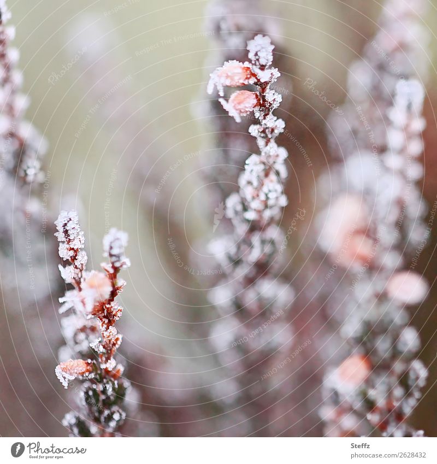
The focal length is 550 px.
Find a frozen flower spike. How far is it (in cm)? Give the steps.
Position in the image: (378, 239)
Edge pixels: (372, 433), (391, 0)
Apparent size = sqrt((391 - 372)^2 + (433 - 0)^2) = 433 px
Physical size ≈ 5.2 cm
Distance = focal length * physical size / apparent size = 550 * 5.2 / 433 = 6.6 cm
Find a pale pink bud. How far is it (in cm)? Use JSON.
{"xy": [230, 76], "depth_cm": 6.4}
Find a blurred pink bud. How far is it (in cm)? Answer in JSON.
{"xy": [407, 287], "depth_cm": 6.6}
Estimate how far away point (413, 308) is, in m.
0.066
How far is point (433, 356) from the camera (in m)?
0.067
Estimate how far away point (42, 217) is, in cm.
6.5
